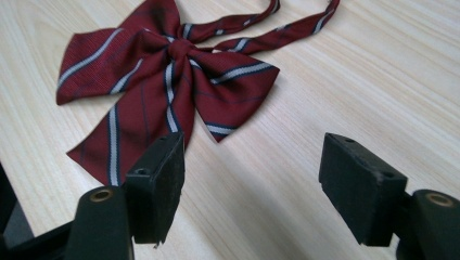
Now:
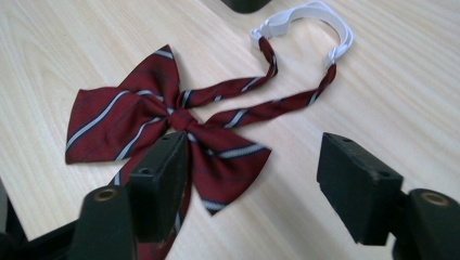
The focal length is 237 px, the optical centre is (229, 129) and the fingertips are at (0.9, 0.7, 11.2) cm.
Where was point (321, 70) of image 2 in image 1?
[324, 1]
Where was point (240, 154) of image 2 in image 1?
[247, 71]
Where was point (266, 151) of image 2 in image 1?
[274, 69]
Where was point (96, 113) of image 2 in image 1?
[90, 51]
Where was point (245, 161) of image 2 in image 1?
[253, 79]
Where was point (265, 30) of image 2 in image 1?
out of view
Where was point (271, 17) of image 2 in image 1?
out of view
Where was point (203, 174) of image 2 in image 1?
[206, 97]
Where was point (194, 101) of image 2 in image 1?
[195, 34]
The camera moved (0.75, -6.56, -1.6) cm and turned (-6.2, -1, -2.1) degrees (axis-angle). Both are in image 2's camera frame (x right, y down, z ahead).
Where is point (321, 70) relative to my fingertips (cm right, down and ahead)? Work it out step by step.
In image 1: (324, 1)
Lens distortion: small
Corrected for the turn = (324, 1) rotated by (6.2, 1, 2.1) degrees = (341, -31)
Parallax in y = -31 - 70 = -101 px
Pixels from centre = -31 - 129 = -160 px
Depth = (focal length * move down - pixels from centre * move ahead) / parallax = (237 * (-6.56) - (-160) * (-1.6)) / (-101) = (-1554.72 - 256) / (-101) = -1810.72 / (-101) = 17.9 cm
Right of the camera: about 7.0 cm
Down from the camera: about -4.6 cm
Offset = (right, down, depth) - fingertips = (7.0, -4.6, 17.9) - (0.9, 0.7, 11.2) = (6.1, -5.3, 6.7) cm
Is that point where the fingertips would close? no
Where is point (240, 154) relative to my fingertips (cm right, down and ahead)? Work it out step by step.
In image 1: (247, 71)
Lens distortion: small
Corrected for the turn = (247, 71) rotated by (6.2, 1, 2.1) degrees = (255, 44)
Parallax in y = 44 - 154 = -110 px
Pixels from centre = 44 - 129 = -85 px
Depth = (focal length * move down - pixels from centre * move ahead) / parallax = (237 * (-6.56) - (-85) * (-1.6)) / (-110) = (-1554.72 - 136) / (-110) = -1690.72 / (-110) = 15.4 cm
Right of the camera = (x - centre x) * depth / focal length = (240 - 229) * 15.4 / 237 = 0.7 cm
Down from the camera = (y - centre y) * depth / focal length = (154 - 129) * 15.4 / 237 = 1.6 cm
Offset = (right, down, depth) - fingertips = (0.7, 1.6, 15.4) - (0.9, 0.7, 11.2) = (-0.2, 0.9, 4.2) cm
Is that point where the fingertips would close? no
